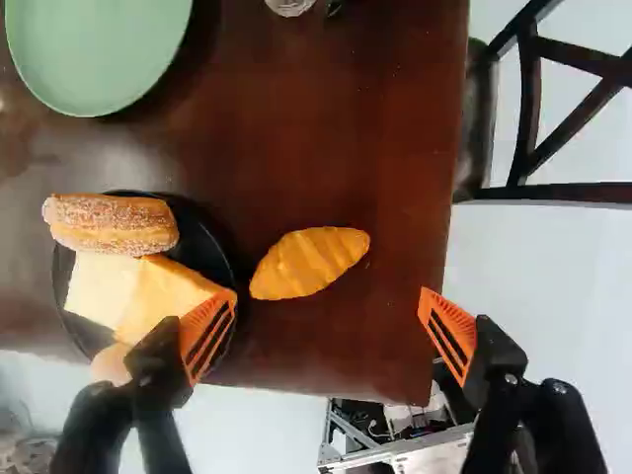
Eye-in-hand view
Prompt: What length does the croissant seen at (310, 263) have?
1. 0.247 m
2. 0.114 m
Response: 2

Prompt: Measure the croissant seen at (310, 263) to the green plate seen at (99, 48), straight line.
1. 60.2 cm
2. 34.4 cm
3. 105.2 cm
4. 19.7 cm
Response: 2

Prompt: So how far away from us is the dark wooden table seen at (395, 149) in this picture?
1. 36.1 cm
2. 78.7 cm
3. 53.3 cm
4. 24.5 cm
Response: 4

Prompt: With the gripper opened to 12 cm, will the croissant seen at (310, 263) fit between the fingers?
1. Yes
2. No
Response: 1

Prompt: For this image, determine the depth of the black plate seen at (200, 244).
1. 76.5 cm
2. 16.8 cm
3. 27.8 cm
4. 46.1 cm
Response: 3

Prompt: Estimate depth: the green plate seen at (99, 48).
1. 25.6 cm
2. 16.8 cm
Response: 1

